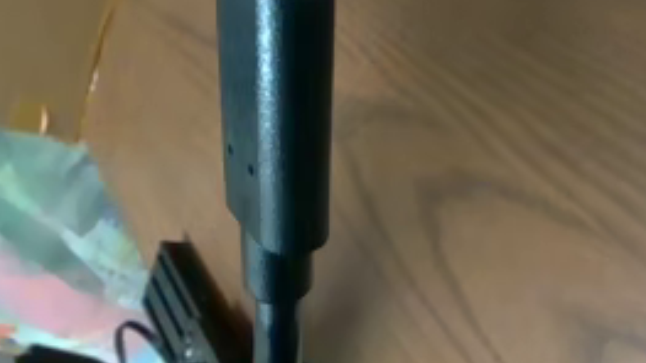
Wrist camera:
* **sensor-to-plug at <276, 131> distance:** 8 centimeters
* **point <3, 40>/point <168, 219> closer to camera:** point <168, 219>
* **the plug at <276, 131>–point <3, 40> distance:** 84 centimeters
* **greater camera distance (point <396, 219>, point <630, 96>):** point <396, 219>
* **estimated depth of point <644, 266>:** 30 centimeters
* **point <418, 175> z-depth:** 41 centimeters
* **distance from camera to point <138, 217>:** 73 centimeters
